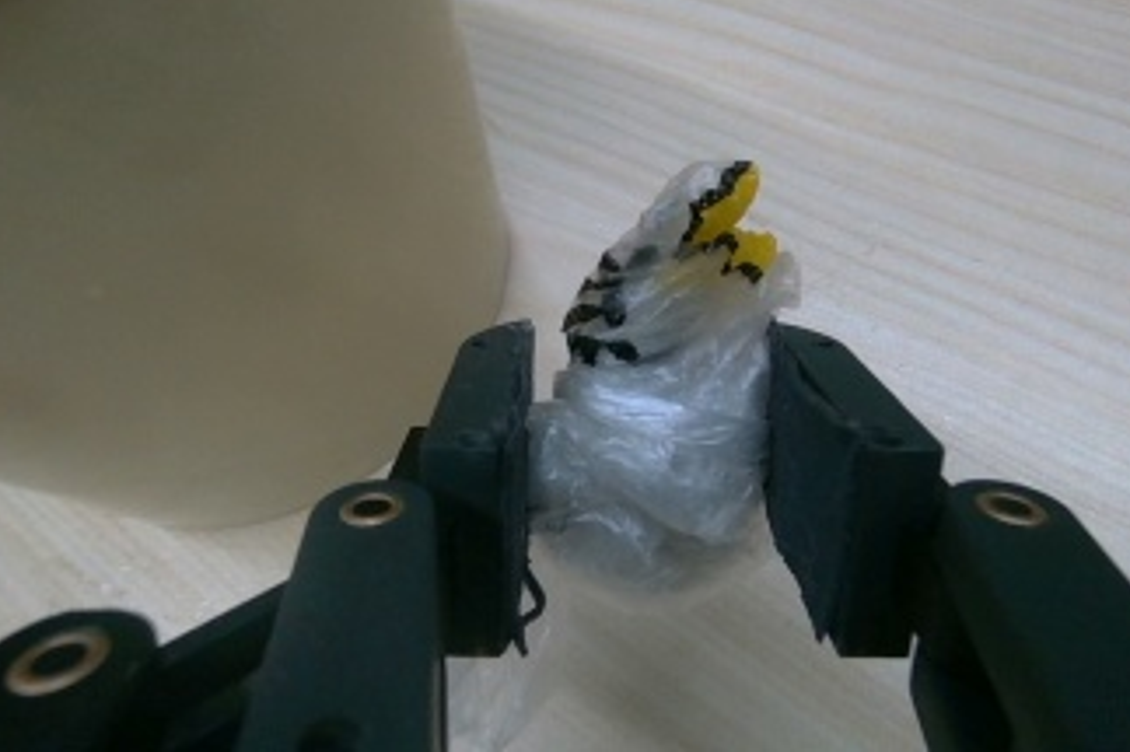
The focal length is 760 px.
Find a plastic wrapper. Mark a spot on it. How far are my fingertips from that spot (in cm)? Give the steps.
Where the fingertips would meet: pixel (639, 376), depth ≈ 11.2 cm
Plastic wrapper: pixel (648, 428), depth ≈ 9.5 cm
Ahead = object depth − fingertip depth = 9.5 − 11.2 = -1.7 cm
Right of the fingertips ≈ 0.0 cm
Down from the fingertips ≈ 0.6 cm
Total distance = √(ahead² + right² + down²) = √((-1.7)² + 0.0² + 0.6²) = 1.8 cm
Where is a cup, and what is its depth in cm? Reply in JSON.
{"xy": [176, 239], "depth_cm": 10.2}
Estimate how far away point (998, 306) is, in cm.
17.5
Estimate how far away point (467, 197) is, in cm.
15.9
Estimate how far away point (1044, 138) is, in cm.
19.6
